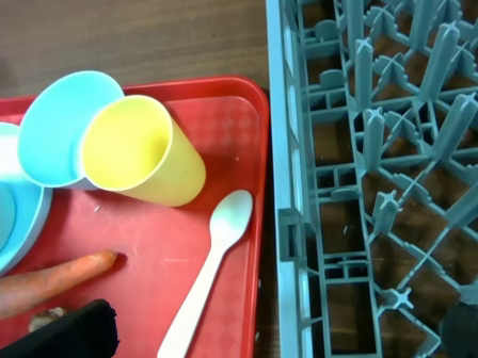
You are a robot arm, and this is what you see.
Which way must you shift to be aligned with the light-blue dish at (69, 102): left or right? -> left
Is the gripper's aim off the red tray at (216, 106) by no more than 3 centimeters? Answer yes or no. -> no
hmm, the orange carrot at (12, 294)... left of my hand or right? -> left
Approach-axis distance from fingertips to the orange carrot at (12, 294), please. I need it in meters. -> about 0.158 meters
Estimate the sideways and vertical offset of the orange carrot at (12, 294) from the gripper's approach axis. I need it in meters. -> left by 0.231 meters, down by 0.133 meters
